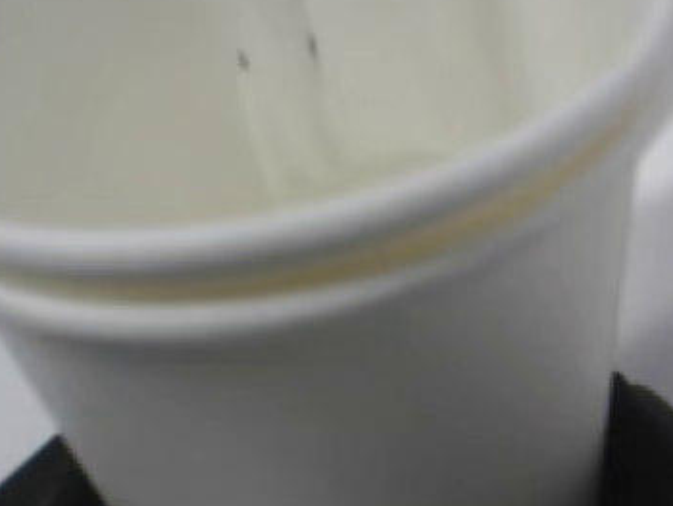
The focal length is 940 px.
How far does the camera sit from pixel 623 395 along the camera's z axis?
0.111 meters

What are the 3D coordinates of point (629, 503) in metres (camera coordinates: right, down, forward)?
(0.032, 0.028, 0.103)

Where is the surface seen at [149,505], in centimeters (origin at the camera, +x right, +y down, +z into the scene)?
(-1.8, 2.4, 9.3)

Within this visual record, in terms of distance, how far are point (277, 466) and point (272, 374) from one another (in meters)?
0.013

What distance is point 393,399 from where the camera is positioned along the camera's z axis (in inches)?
3.03

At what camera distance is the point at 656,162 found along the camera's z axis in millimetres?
246

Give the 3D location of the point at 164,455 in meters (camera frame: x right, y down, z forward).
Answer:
(-0.015, 0.017, 0.083)

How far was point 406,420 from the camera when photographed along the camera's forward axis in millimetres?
80

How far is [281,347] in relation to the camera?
0.070 metres

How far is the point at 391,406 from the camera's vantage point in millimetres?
78

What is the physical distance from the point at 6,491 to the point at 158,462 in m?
0.019

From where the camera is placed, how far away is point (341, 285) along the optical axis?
67 millimetres

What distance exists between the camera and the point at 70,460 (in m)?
0.098

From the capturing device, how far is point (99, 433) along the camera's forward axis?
0.279 feet
